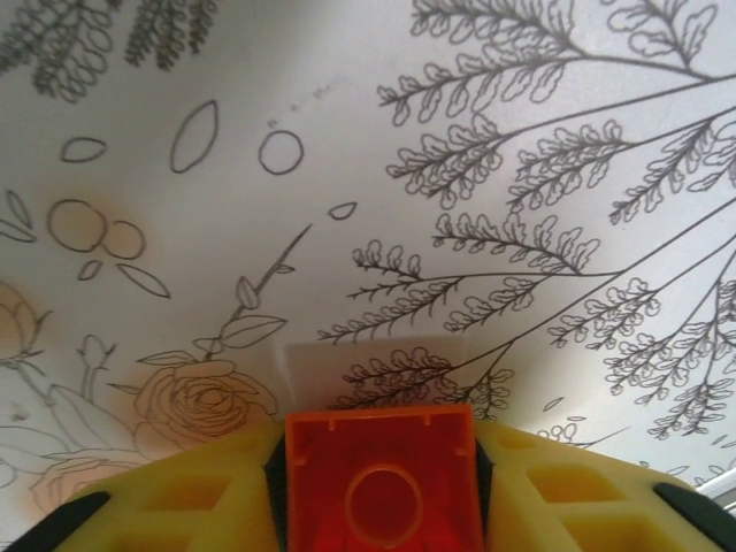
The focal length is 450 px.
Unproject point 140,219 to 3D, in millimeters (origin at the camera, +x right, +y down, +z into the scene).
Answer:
(-33, -8, 64)

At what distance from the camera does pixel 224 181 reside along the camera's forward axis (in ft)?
0.203

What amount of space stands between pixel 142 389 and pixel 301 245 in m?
0.044

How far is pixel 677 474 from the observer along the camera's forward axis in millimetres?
108

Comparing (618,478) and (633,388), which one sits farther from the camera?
(633,388)

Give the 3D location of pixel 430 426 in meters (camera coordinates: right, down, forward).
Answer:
(0.010, 0.026, 0.078)

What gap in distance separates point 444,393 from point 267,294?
40 millimetres

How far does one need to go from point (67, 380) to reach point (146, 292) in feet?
0.090

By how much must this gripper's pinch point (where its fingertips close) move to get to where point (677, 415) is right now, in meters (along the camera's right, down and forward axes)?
(0.064, -0.004, 0.001)

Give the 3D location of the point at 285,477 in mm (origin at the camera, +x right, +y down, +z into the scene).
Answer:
(-15, 36, 80)

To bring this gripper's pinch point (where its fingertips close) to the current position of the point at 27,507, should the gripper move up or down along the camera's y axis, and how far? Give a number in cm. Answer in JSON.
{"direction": "down", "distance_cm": 1.9}

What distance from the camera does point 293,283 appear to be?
0.236ft

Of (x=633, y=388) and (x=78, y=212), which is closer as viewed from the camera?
(x=78, y=212)

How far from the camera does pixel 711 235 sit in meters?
0.070

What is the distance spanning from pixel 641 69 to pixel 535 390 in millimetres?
59

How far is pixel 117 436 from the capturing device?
0.091 meters

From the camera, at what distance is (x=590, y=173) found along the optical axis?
0.064 metres

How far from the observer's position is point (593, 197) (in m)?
0.066

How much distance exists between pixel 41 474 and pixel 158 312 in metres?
0.057

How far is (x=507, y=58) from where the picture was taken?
5.5 cm

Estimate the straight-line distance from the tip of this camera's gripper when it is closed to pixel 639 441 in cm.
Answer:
5.9

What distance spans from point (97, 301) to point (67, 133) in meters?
0.027

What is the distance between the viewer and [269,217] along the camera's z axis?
65 mm

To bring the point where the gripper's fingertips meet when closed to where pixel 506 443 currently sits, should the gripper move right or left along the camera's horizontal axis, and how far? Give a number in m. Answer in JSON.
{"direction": "right", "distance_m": 0.022}
